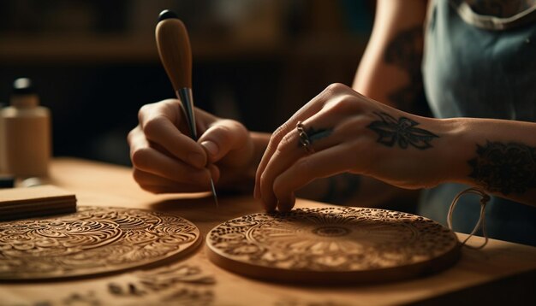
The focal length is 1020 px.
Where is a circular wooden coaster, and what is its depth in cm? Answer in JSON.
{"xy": [333, 246], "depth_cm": 65.9}
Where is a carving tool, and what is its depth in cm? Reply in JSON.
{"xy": [179, 66], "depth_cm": 83.4}
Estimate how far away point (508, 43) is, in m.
0.923
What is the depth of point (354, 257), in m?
0.639
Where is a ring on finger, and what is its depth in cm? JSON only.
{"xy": [304, 138], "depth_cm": 73.5}
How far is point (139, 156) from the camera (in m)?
0.858
